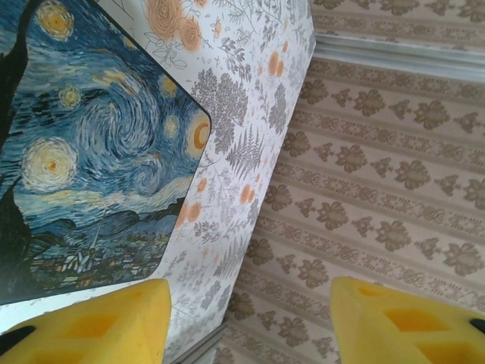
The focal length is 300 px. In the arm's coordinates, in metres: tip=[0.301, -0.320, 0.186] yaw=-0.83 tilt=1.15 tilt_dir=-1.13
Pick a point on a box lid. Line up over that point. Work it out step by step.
Box lid: at (90, 159)
Spot straight below the gripper: (48, 204)
Gap right in the picture: about 0.026 m
Gap up in the picture: about 0.006 m
Picture right, in the arm's axes = (cos(yaw), sin(yaw)) = (cos(-0.83), sin(-0.83)) = (0.675, -0.738)
Picture up, in the arm's axes = (-sin(yaw), cos(yaw)) = (0.738, 0.675)
Move = gap right * picture right + gap up * picture up = 0.026 * (0.675, -0.738) + 0.006 * (0.738, 0.675) = (0.022, -0.015) m
Goal = tip + move = (0.301, -0.320) + (0.022, -0.015) = (0.323, -0.335) m
Distance to move = sqrt(0.022^2 + (-0.015)^2) = 0.027 m
Lined up to begin with (within 0.02 m)? 0.027 >= 0.02, so no
